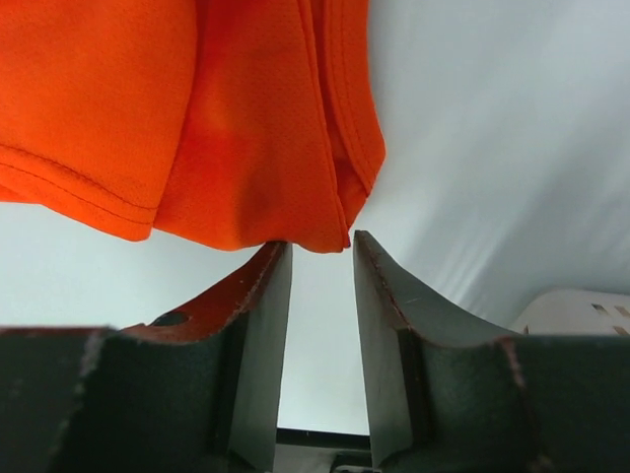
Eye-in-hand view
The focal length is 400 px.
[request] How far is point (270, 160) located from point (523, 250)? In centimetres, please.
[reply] Roughly 13.1 cm.
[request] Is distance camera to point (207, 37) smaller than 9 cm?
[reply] no
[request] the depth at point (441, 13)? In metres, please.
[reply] 0.137 m from the camera.
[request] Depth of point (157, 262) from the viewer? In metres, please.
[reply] 0.193 m, roughly.
